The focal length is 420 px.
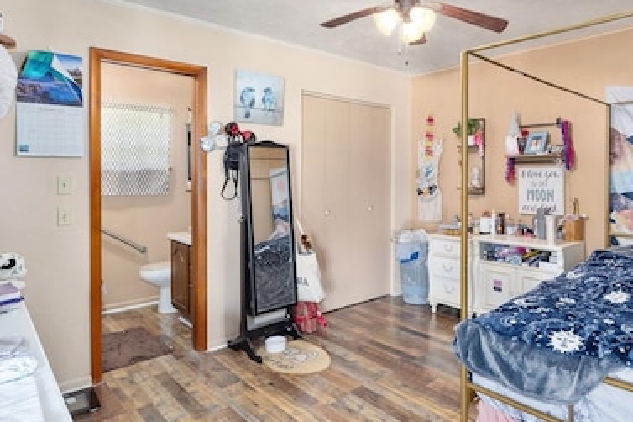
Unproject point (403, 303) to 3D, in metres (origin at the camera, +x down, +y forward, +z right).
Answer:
(0.91, 4.22, 0.90)

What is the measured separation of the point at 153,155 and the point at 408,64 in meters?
2.69

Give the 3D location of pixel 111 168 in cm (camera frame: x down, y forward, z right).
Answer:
(-42, 439, -187)

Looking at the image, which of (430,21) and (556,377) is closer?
(556,377)

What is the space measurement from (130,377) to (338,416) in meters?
1.44

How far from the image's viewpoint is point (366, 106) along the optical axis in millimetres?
4145

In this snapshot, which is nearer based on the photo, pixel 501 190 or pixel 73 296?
pixel 73 296

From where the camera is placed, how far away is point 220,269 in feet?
11.0

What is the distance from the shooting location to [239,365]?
308 cm

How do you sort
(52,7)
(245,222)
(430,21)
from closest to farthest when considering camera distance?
(430,21), (52,7), (245,222)

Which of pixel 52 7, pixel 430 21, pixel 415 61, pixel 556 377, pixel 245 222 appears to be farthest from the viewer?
pixel 415 61

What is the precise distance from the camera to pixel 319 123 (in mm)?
3832

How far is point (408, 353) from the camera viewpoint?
3038 millimetres

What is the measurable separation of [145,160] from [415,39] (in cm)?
327

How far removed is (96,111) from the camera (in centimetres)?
284

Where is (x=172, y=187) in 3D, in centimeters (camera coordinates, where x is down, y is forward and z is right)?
(-27, 471, -143)

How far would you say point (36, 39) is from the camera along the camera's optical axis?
2664 millimetres

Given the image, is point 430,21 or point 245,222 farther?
point 245,222

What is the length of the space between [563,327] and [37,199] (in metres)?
2.86

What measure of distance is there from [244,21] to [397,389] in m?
2.66

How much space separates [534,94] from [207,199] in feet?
9.18

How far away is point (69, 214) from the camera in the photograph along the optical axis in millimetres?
2853

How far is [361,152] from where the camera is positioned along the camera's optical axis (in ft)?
13.6
